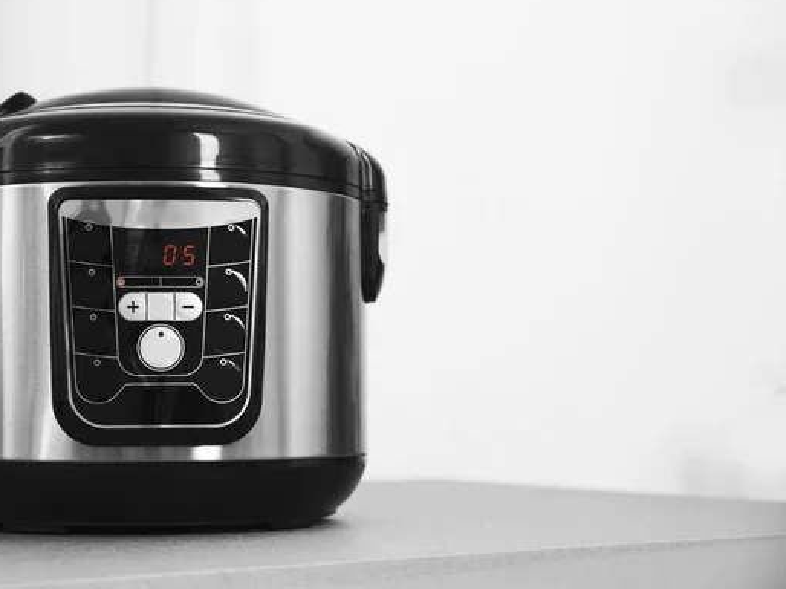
- If I'm looking through this camera, how far away is the black lid?
- 107 cm
- Quick check: how far is the black lid near (149, 144) from the side handle near (373, 227)?
- 18 cm
- How far is the black base near (144, 493) to the digital display near (161, 251)?
- 14 cm
- If I'm looking through this camera, how far away is the side handle near (373, 227)?
- 118 cm
- How far is the cooker's front panel trim near (156, 312) away from the spot at pixel (17, 423)?
- 10 cm
- Estimate depth: the digital display near (161, 251).
- 107 cm
